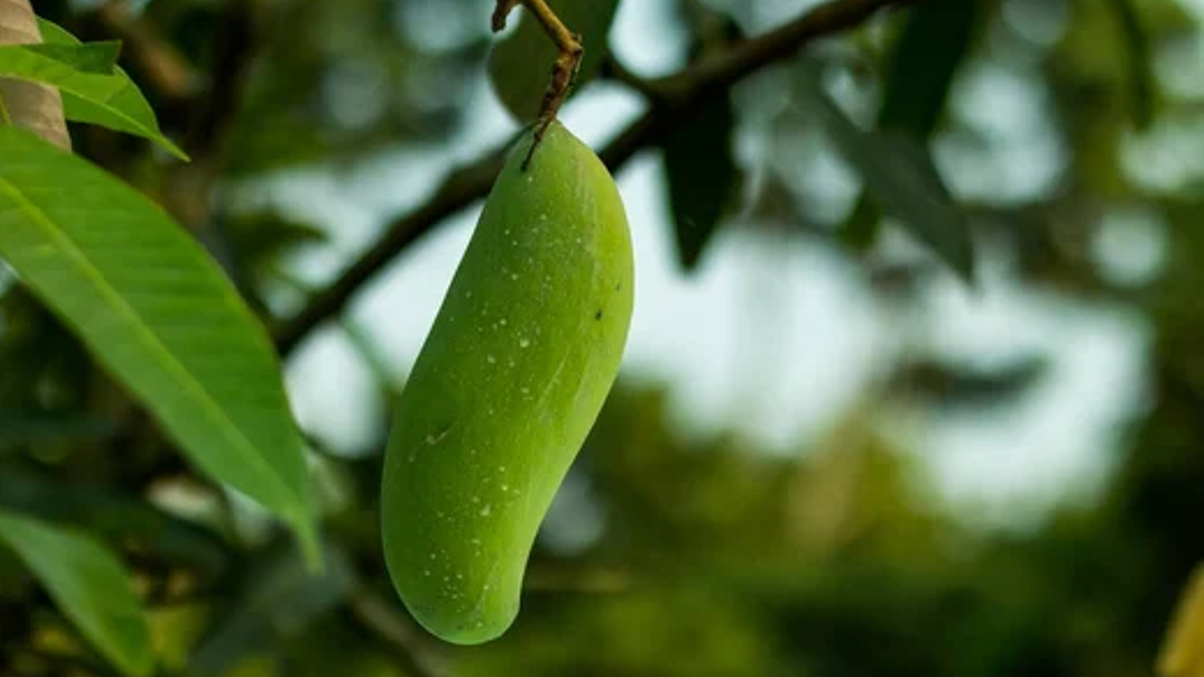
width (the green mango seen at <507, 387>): 48 millimetres
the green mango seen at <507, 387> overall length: 129 millimetres
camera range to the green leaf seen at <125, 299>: 585 millimetres
